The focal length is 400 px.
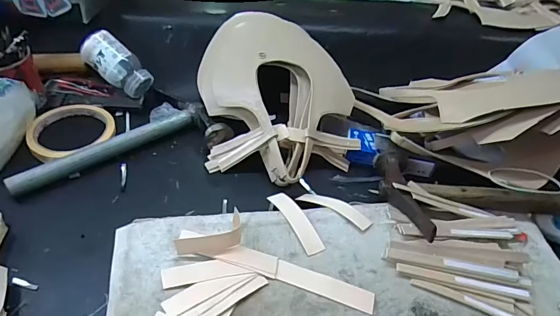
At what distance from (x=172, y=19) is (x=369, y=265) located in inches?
17.02

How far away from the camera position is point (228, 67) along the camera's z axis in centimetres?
49.2

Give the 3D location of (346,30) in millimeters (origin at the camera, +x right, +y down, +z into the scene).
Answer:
(99, -189, 592)

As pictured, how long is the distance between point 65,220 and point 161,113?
177 millimetres

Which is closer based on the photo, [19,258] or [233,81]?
[19,258]

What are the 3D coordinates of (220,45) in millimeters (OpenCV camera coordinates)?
(-78, -148, 524)

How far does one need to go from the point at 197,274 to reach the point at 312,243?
0.347ft

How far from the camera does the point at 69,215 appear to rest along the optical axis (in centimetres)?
39.6

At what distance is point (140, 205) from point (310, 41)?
1.028ft

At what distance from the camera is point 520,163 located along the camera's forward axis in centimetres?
49.9

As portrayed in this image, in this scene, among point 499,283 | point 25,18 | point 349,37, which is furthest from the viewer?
point 349,37

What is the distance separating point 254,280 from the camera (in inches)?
12.99

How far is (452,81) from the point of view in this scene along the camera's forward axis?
0.561 metres

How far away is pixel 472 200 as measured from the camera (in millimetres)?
411

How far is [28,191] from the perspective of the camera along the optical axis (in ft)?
1.304

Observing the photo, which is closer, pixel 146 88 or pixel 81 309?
pixel 81 309

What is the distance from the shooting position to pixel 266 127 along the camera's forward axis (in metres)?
0.452

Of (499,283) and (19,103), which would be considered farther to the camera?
(19,103)

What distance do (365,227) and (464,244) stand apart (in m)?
0.089

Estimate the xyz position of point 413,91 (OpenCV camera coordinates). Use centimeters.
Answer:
(18.3, -9.0, 54.5)

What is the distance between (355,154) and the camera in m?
0.479

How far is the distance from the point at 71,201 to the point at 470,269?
15.37 inches

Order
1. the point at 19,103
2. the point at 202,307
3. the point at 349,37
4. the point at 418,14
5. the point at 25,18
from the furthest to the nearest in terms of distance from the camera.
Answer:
1. the point at 418,14
2. the point at 349,37
3. the point at 25,18
4. the point at 19,103
5. the point at 202,307
